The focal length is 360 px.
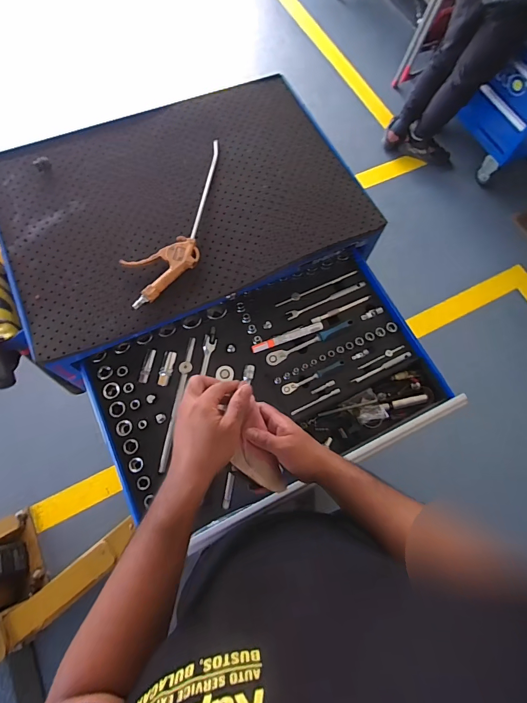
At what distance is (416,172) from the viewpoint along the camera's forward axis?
83.72 inches

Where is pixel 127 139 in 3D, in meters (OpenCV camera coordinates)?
(-0.287, -0.447, 0.765)

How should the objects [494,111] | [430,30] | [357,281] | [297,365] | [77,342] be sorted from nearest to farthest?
[77,342], [297,365], [357,281], [494,111], [430,30]

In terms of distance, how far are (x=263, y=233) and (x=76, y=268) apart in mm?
343

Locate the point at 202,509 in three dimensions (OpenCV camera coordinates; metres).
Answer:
(-0.100, 0.258, 0.591)

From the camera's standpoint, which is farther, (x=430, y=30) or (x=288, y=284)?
(x=430, y=30)

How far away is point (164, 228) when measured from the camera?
68.7cm

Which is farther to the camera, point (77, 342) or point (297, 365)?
point (297, 365)

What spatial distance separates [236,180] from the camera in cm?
71.6

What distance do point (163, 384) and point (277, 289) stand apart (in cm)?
29.3

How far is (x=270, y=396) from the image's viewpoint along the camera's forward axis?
667 mm

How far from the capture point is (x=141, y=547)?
0.392 m

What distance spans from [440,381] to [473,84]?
1.786 metres

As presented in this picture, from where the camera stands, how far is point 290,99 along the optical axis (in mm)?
814

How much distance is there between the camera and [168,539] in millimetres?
394

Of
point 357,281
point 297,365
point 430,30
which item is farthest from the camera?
point 430,30

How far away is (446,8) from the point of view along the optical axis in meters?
1.846

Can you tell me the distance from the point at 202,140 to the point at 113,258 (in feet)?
1.054

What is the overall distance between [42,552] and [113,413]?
1.124m

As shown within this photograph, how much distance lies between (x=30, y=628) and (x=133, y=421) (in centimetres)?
103.5

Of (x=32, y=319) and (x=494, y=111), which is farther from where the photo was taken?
(x=494, y=111)

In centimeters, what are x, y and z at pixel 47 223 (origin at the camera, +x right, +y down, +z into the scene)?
(-40.3, -23.8, 67.8)

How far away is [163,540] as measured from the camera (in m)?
0.392
